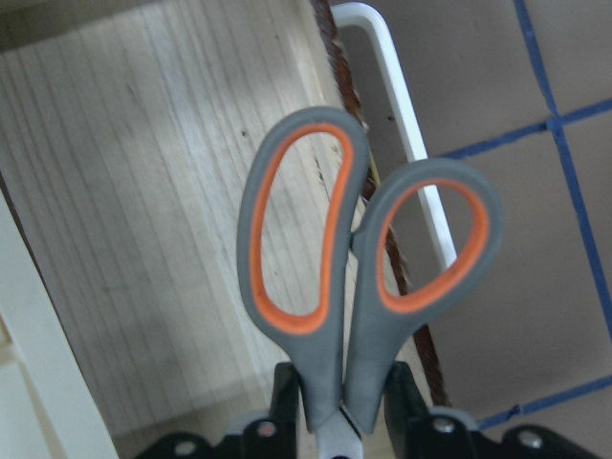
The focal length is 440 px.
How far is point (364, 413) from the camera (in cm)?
14.3
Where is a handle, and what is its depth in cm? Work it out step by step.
Position in the image: (311, 337)
Opposite edges: (238, 259), (344, 271)
Span in the image = √((344 - 238)² + (271 - 259)²) = 107 px
True span ≈ 3.4 cm
Depth = focal length · true span / span in the image = 440 · 3.4 / 107 = 14.0 cm
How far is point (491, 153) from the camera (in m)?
0.391
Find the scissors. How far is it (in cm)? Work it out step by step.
Position in the image: (340, 411)
Opposite edges: (240, 207), (418, 327)
Span in the image = √((418 - 240)² + (327 - 207)²) = 215 px
True span ≈ 6.6 cm
Depth = focal length · true span / span in the image = 440 · 6.6 / 215 = 13.5 cm
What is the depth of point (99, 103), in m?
0.260
